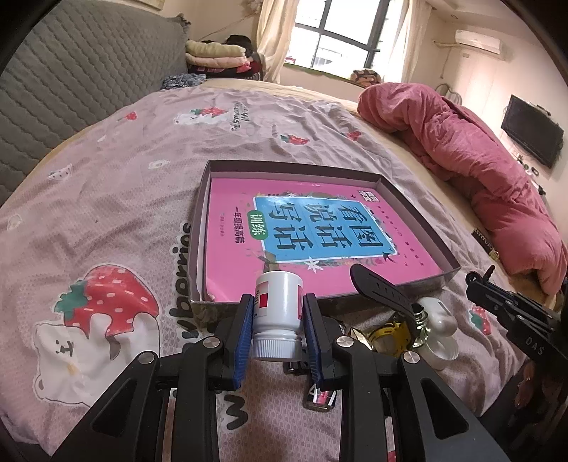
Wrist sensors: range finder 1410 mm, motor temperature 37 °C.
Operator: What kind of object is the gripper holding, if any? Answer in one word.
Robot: Bottle
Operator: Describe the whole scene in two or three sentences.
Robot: A black gripper is in the foreground of a bright bedroom, over a bed with a greyish-pink sheet printed with strawberries and cartoon shapes. A dark-framed pink and blue panel with writing on it lies on the bed, next to a cluster of small items and a bunched-up pink blanket. Behind the bed are a window with cream curtains, a stack of folded fabrics, a wall-mounted screen and an air conditioner.
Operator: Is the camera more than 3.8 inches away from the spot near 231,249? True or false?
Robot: True
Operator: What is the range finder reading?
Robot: 1410 mm
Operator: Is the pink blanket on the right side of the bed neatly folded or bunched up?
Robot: The pink blanket is bunched up.
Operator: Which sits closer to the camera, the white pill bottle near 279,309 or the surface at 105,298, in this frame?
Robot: The white pill bottle near 279,309
